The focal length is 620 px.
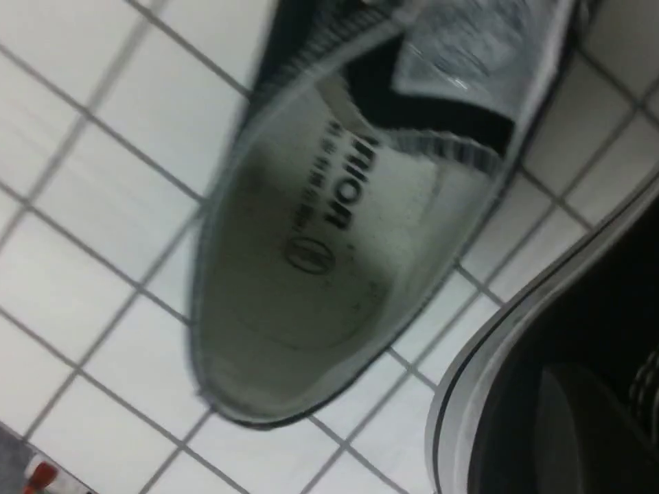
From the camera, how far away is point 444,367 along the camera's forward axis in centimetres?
22.8

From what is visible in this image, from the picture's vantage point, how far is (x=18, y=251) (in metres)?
0.23

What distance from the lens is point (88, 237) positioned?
225 mm

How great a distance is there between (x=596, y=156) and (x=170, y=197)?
14.7 centimetres

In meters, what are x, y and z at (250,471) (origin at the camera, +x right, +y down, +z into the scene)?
(-0.031, 0.087, 0.240)

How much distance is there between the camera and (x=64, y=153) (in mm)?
219

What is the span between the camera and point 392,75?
13.4 cm

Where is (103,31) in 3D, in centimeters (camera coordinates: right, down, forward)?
(-7.4, -7.1, 20.9)

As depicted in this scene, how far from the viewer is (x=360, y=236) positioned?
8.20 inches

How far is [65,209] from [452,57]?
15.6cm

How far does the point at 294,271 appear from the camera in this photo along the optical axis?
208 millimetres

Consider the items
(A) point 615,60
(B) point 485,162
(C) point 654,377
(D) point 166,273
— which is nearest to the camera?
(C) point 654,377

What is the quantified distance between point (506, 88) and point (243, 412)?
9.4 centimetres

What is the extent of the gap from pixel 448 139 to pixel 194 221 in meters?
0.12

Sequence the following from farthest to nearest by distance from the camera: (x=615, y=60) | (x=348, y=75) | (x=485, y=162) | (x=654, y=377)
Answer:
(x=615, y=60) → (x=348, y=75) → (x=485, y=162) → (x=654, y=377)

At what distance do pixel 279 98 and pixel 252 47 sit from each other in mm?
68

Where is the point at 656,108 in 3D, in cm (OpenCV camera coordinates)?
(10.8, -4.6, 20.4)

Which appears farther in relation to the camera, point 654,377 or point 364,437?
point 364,437

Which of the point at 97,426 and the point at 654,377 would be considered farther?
the point at 97,426

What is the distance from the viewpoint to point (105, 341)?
0.23m

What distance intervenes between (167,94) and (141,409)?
0.12 m

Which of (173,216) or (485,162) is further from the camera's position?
(173,216)

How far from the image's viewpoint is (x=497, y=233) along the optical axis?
0.710ft
